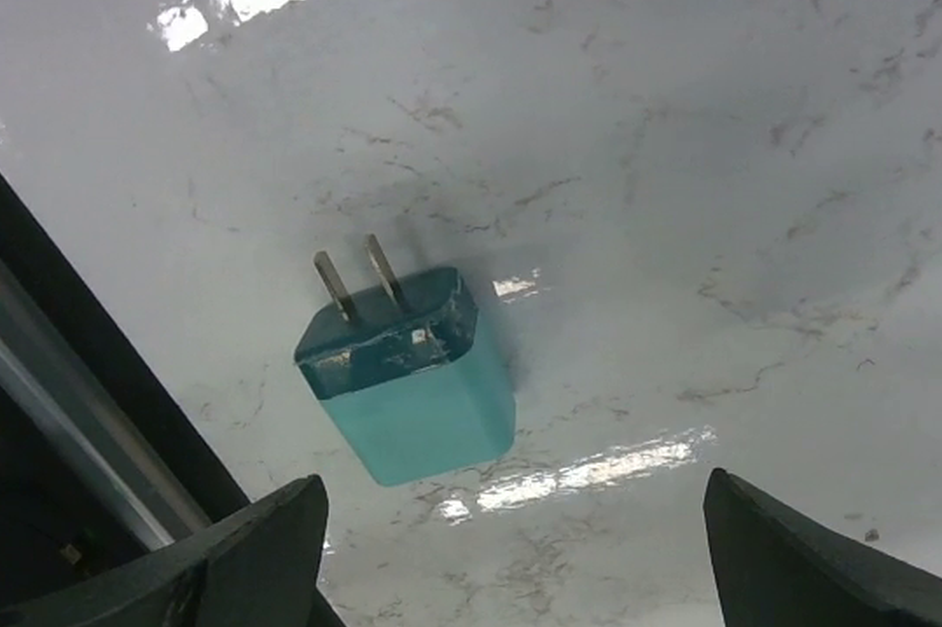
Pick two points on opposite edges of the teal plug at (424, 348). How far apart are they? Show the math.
Actual size ≈ 4.5 cm
Endpoints: (314, 391), (488, 324)
Size in the image = √((488 - 314)² + (391 - 324)²) = 186 px
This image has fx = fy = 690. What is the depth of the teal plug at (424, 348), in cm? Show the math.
Depth = focal length × actual size / size in the image = 690 × 4.5 / 186 = 16.7 cm
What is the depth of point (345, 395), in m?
0.16
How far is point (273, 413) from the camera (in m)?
0.20
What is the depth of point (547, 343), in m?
0.18
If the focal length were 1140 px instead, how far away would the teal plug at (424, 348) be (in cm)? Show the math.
Depth = focal length × actual size / size in the image = 1140 × 4.5 / 186 = 27.6 cm
